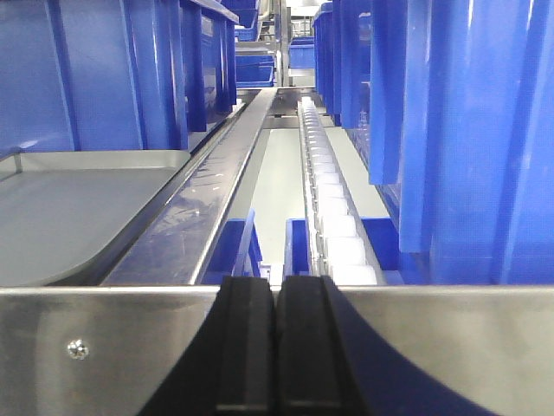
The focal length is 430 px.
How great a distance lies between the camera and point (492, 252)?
0.197m

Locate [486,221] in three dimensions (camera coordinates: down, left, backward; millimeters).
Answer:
(12, -94, -195)

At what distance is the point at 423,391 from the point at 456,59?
0.150 meters

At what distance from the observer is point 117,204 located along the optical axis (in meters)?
0.323

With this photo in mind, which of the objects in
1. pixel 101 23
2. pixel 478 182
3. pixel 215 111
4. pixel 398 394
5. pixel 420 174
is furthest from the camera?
pixel 215 111

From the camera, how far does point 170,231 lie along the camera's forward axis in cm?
25.3

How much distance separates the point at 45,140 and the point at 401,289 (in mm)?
385

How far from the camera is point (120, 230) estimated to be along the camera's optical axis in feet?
0.900

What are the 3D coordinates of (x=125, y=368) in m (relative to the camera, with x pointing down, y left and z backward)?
(0.061, 0.053, -0.154)

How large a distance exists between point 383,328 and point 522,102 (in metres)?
0.107

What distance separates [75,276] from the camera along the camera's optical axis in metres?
0.220

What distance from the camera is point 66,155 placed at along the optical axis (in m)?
0.412

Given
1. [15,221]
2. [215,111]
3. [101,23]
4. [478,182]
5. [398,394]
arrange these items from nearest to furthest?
[398,394] → [478,182] → [15,221] → [101,23] → [215,111]

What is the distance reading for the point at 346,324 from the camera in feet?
0.280

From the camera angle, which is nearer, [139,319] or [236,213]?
[139,319]

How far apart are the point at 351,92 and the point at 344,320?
1.476ft

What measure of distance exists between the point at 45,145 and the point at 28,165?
2.5cm

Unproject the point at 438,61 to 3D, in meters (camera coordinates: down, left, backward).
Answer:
(-0.059, -0.071, -0.191)

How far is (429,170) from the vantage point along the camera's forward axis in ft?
0.688

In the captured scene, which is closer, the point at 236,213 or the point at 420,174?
the point at 420,174

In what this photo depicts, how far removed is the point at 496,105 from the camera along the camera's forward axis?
0.178 meters

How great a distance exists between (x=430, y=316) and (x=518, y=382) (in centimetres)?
4.1

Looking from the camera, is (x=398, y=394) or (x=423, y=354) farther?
(x=423, y=354)
